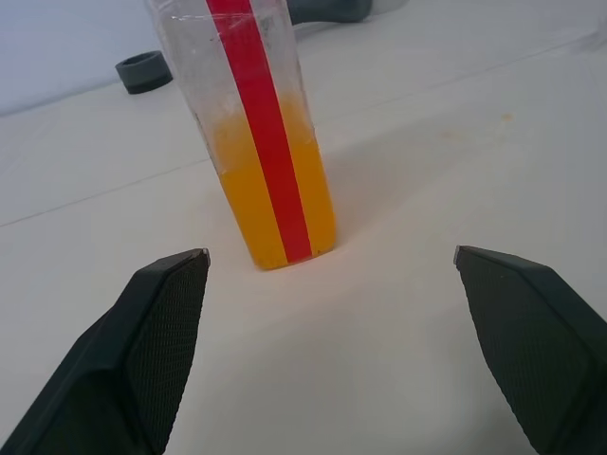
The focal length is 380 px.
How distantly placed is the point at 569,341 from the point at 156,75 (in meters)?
0.528

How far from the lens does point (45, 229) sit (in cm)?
26.3

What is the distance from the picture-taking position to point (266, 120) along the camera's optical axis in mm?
142

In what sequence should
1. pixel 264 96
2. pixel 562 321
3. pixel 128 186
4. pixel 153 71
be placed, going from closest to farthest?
pixel 562 321, pixel 264 96, pixel 128 186, pixel 153 71

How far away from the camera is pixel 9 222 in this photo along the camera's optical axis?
28.3 centimetres

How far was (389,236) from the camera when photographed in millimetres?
181

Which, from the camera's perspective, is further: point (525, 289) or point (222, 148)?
point (222, 148)

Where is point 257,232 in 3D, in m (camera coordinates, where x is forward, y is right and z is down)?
(0.167, -0.020, 0.001)

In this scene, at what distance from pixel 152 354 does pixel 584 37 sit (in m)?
0.408

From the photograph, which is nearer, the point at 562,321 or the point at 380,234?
the point at 562,321

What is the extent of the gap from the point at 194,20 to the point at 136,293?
0.097 m

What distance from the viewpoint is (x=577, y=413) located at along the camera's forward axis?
6.1 centimetres

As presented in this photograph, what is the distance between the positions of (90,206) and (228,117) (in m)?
0.189

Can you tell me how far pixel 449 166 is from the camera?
21.3 centimetres

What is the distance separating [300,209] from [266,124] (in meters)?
0.040

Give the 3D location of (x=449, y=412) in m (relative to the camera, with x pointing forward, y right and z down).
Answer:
(0.101, 0.040, 0.050)

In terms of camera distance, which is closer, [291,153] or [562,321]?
[562,321]

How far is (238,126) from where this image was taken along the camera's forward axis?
0.141 metres

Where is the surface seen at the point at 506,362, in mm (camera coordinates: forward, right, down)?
(79, 43, 28)

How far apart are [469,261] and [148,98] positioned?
47.0 cm

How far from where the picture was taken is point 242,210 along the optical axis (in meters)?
0.159

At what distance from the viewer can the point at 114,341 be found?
6.1 cm

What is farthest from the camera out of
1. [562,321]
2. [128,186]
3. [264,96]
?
[128,186]
